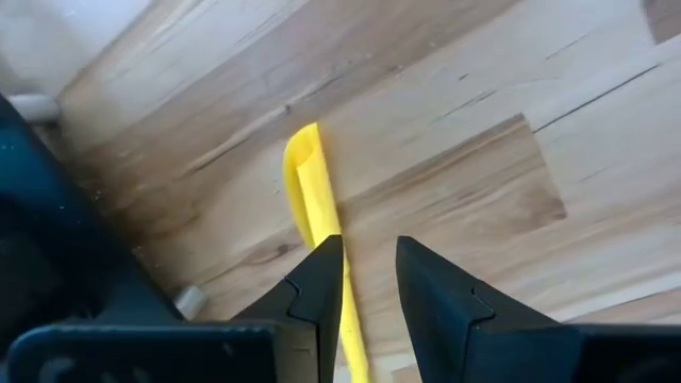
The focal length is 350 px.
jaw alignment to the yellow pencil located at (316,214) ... Left 2 cm and up 0 cm.
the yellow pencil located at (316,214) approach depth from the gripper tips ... 3 cm.
